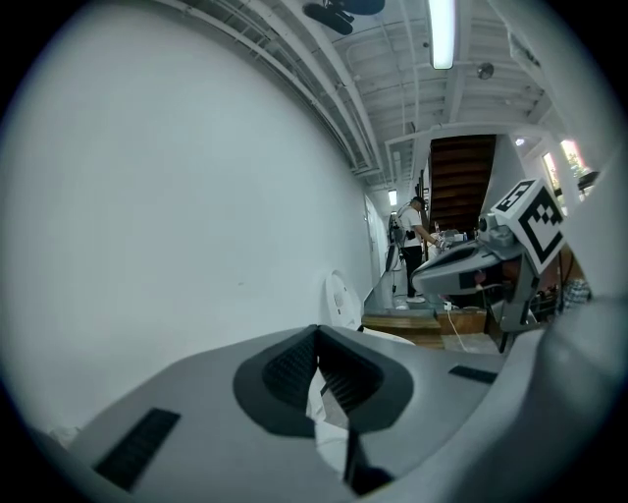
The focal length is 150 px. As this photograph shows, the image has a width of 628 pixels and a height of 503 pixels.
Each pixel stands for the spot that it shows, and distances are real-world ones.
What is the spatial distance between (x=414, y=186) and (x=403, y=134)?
1934 millimetres

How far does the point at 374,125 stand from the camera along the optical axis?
1543 millimetres

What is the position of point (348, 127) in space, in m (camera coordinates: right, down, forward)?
(0.421, -1.492, 1.437)

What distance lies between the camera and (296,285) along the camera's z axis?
82.4cm

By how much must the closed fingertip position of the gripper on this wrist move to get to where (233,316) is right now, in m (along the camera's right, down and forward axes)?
(-0.307, 0.189, 0.375)

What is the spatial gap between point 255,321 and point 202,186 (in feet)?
1.846

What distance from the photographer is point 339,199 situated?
61.51 inches

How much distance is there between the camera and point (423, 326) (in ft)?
4.471

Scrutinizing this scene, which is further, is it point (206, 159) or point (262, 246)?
point (262, 246)

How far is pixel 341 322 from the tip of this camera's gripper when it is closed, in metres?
1.032

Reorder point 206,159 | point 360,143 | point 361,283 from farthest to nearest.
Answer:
point 361,283 → point 360,143 → point 206,159

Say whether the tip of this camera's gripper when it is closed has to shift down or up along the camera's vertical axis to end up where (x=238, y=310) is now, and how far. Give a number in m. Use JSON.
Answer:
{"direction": "down", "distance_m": 0.173}

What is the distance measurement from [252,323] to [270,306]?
4.63 inches

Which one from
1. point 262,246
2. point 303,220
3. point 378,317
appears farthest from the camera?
point 378,317

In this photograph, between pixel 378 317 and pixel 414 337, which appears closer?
pixel 414 337

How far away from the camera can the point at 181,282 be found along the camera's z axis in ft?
1.158

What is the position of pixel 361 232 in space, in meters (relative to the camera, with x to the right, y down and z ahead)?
(0.777, -0.316, 2.320)

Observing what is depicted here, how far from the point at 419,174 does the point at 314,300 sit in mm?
3302

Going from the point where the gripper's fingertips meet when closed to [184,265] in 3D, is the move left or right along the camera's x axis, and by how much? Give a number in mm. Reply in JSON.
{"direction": "left", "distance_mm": 402}

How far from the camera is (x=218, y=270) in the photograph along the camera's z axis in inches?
18.25

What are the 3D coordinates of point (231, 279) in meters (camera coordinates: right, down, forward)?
(-0.305, 0.103, 0.502)

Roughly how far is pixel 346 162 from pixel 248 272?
7.467 ft

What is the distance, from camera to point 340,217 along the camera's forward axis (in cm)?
152.7

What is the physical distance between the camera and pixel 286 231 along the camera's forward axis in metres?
0.793

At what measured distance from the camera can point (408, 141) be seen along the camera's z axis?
176.1 cm

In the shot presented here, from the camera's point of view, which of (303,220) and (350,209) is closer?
(303,220)

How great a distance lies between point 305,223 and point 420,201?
6.017ft
